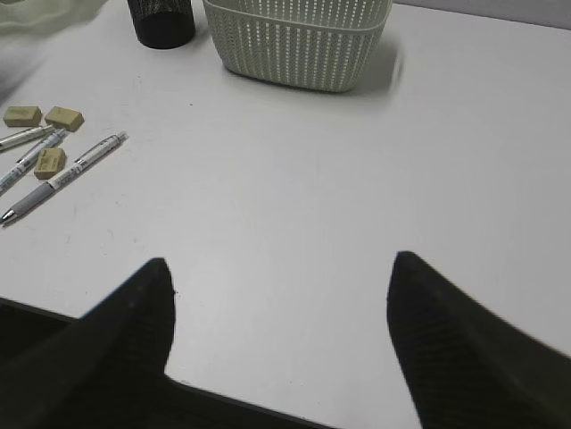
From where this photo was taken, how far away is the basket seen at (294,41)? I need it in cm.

45.9 centimetres

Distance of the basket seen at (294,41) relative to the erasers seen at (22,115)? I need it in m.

0.297 metres

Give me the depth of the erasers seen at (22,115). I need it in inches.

18.4 inches

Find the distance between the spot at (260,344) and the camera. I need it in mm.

332 millimetres

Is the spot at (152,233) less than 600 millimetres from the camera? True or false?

true

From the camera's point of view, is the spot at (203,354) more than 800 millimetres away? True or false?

false

